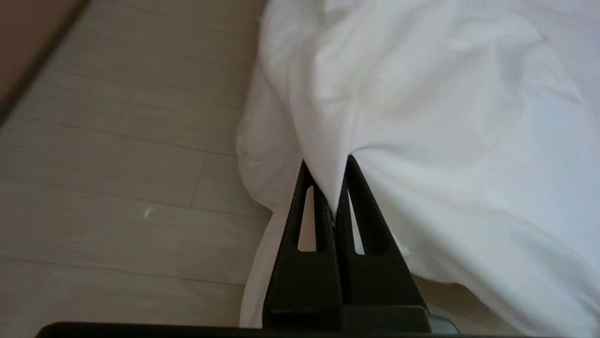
how far away is point (x=165, y=159) from point (x=211, y=50)
Answer in millimetres. Roughly is fine. Number only.
509
Point (x=153, y=33) is further than point (x=212, y=178) by how much, in millimetres? Roughly is fine. Number only.
217
Need depth of point (x=200, y=52) from the camera. Answer in millimetres. Roughly is fine. Number only.
1164
farther from camera: point (x=28, y=97) or point (x=211, y=50)?
point (x=211, y=50)
If you stretched a string from point (x=28, y=97) straight to point (x=212, y=178), how long would it be, in millimetres? Roughly is fine. Number only.
600
Looking at this photo, what's the depth of point (x=165, y=159), in millimetres? Roughly is fine. Number only.
926
